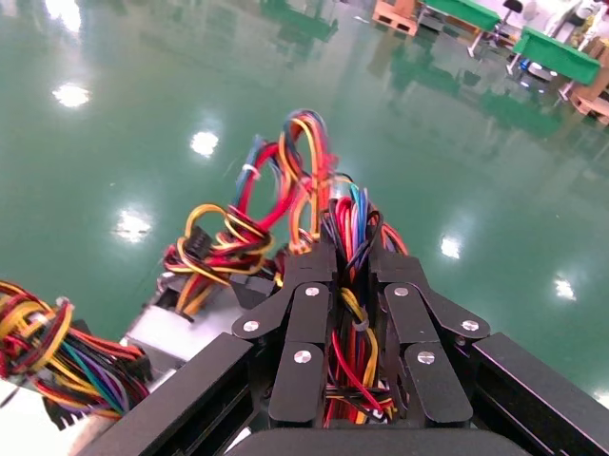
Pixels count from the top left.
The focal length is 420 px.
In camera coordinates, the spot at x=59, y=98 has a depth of 1.8 m.
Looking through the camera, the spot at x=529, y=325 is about 1.7 m away.
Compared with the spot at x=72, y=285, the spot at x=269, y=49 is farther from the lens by 1.6 m.
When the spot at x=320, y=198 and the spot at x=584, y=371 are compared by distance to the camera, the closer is the spot at x=320, y=198.
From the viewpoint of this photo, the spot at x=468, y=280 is 1.8 m away.
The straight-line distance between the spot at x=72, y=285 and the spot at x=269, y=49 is 2.1 m.
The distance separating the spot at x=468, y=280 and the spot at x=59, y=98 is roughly 2.0 m.
